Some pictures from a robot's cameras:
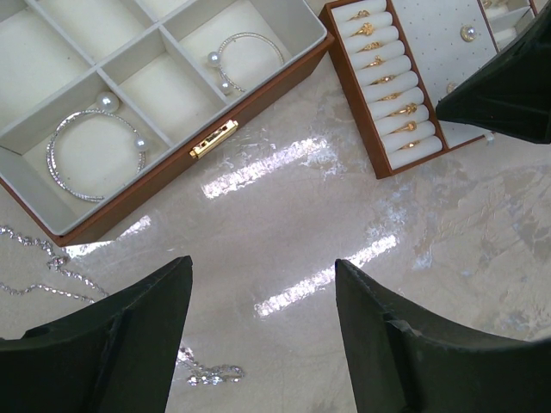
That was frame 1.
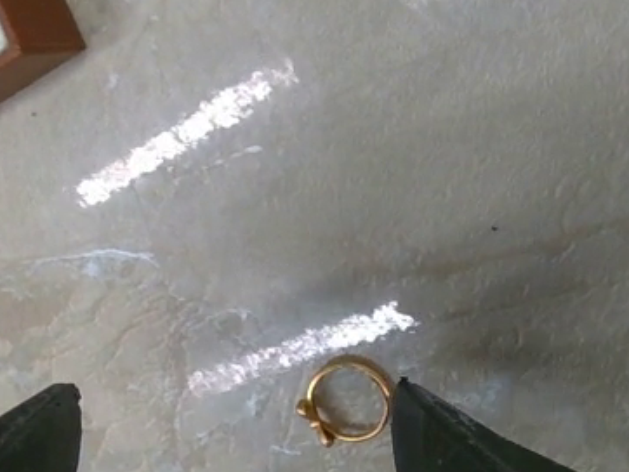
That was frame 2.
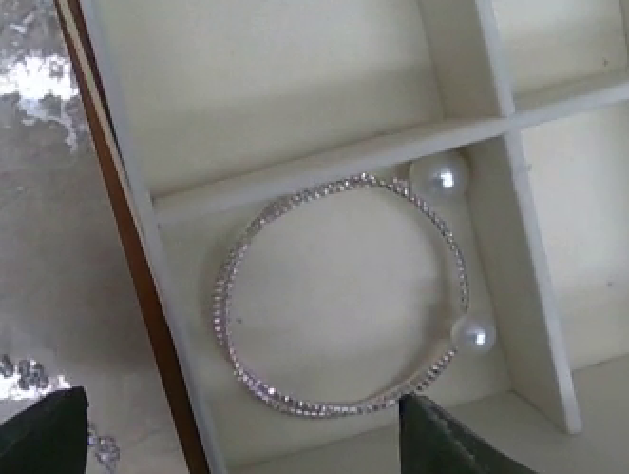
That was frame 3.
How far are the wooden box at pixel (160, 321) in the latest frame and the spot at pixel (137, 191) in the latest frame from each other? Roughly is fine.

Approx. 1 inch.

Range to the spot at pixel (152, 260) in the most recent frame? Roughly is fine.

Approx. 5 inches.

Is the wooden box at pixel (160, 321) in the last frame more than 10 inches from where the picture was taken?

Nope.

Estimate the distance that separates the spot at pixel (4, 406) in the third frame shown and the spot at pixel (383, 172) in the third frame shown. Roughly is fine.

Approx. 5 inches.

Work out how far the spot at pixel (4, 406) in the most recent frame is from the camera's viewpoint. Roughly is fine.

Approx. 8 inches.

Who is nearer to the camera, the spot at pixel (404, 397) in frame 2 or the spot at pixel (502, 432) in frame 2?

The spot at pixel (404, 397) in frame 2.

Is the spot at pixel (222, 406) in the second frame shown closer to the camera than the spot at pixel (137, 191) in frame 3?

Nope.

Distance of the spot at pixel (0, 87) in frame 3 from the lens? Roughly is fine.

Approx. 7 inches.

